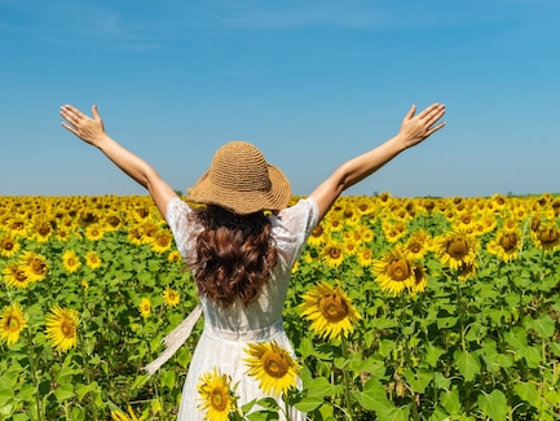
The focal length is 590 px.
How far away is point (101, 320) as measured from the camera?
18.2 feet

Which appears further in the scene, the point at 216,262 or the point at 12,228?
the point at 12,228

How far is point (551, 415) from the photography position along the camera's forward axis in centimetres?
367

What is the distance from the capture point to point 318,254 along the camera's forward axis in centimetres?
628

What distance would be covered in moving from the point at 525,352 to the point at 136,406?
10.4 feet

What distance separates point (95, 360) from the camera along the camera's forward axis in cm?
343

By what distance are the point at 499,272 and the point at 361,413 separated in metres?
1.51

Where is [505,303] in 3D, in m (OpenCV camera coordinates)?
(1.51, 0.63, 4.01)

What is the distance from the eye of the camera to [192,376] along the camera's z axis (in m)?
2.83

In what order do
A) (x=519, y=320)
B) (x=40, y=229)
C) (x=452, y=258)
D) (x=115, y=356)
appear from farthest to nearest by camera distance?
(x=40, y=229)
(x=115, y=356)
(x=519, y=320)
(x=452, y=258)

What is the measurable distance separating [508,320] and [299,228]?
328 centimetres

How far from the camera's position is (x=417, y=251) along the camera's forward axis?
4.51 meters

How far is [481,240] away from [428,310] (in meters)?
3.97

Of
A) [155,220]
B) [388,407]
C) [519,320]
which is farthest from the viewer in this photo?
[155,220]

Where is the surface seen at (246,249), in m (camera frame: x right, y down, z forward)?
(-0.14, 0.17, 2.52)

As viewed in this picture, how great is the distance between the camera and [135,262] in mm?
6450

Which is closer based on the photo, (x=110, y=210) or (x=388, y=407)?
(x=388, y=407)

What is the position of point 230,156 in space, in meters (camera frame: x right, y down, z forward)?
(-0.22, -0.24, 2.63)

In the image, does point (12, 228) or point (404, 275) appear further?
point (12, 228)

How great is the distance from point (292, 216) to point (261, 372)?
0.97 metres

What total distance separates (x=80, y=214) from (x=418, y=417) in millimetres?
6992

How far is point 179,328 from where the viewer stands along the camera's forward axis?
3079 mm

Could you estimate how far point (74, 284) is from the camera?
5599 mm
